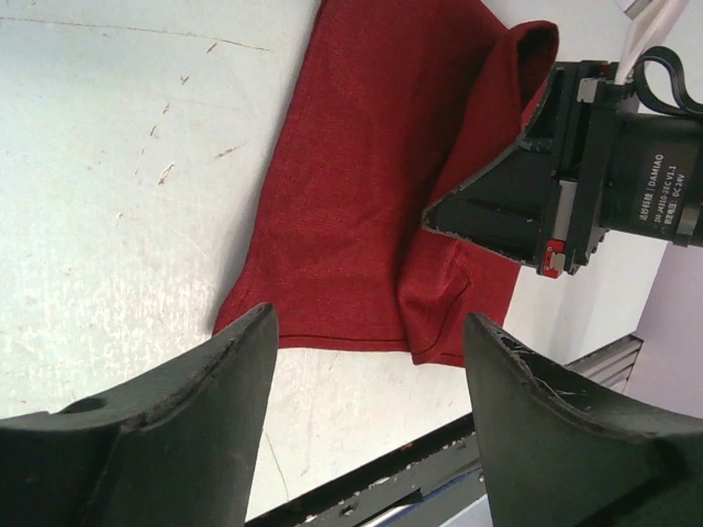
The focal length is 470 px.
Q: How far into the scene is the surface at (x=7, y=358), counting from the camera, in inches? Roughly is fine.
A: 8 in.
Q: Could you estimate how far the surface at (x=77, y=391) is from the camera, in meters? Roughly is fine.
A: Estimated at 0.23 m.
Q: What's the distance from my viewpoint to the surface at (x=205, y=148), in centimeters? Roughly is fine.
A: That's 23 cm.
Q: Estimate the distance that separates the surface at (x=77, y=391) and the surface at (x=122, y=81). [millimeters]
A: Estimated: 146 mm.
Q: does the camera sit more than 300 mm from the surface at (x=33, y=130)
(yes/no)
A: no
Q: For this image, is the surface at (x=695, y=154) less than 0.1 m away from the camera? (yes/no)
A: no
